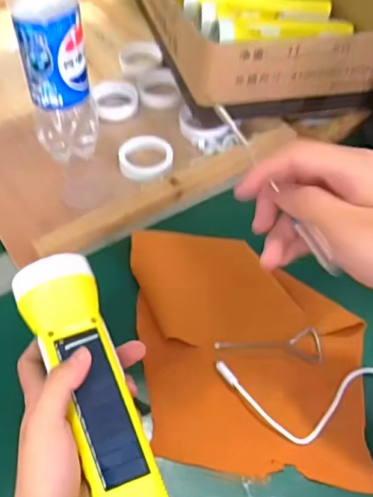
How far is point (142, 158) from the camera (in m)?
0.47
